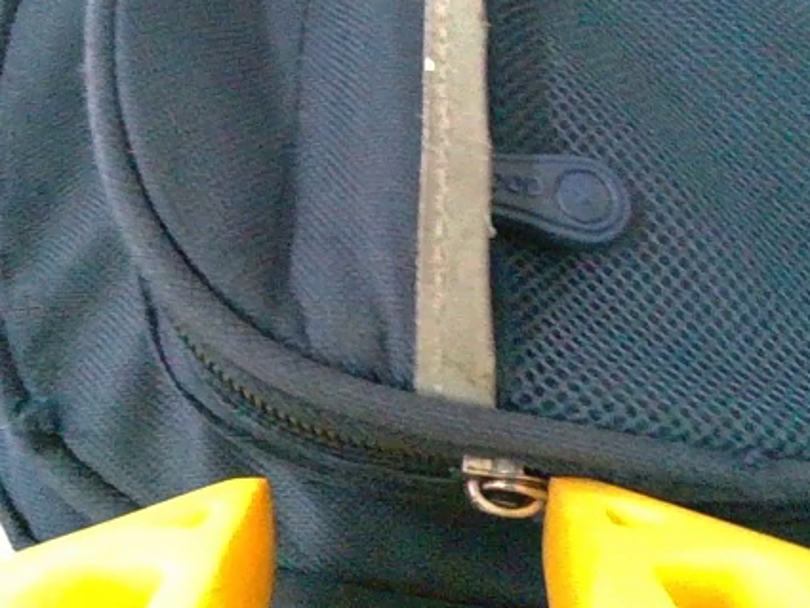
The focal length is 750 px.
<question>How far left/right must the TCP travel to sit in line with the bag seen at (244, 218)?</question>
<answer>left by 22 mm</answer>
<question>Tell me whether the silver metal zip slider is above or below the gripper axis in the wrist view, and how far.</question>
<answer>up by 8 mm</answer>
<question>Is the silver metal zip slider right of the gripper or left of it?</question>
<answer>right</answer>
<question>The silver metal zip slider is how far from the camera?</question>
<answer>~87 mm</answer>
